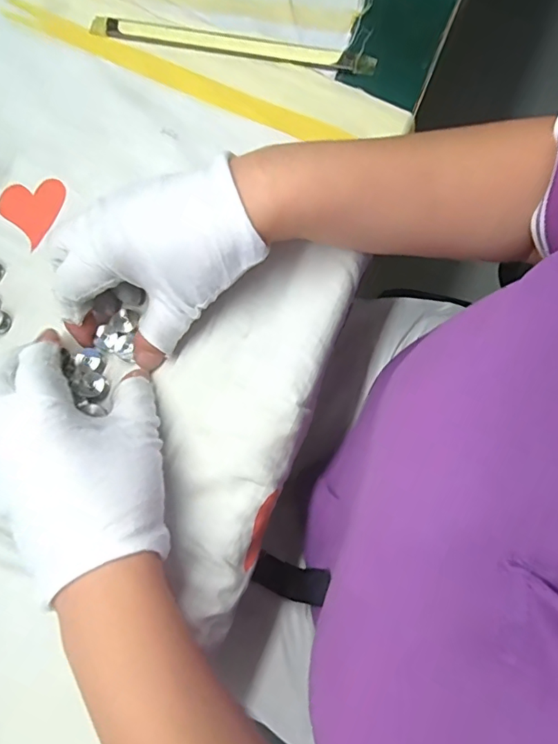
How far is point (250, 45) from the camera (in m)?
0.348
